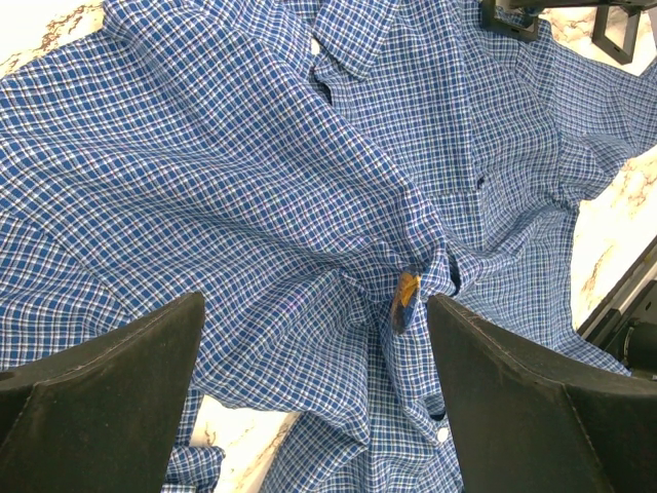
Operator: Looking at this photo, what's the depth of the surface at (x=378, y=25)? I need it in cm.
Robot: 29.6 centimeters, roughly.
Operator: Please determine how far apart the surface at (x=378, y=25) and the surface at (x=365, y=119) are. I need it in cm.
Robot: 6.8 centimeters
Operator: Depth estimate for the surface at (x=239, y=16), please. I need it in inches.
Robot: Approximately 9.7 inches.
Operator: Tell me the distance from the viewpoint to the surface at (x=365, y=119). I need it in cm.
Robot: 31.5 centimeters.
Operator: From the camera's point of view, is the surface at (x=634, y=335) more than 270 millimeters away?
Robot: Yep
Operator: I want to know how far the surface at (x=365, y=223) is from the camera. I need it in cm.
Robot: Approximately 27.6 centimeters.
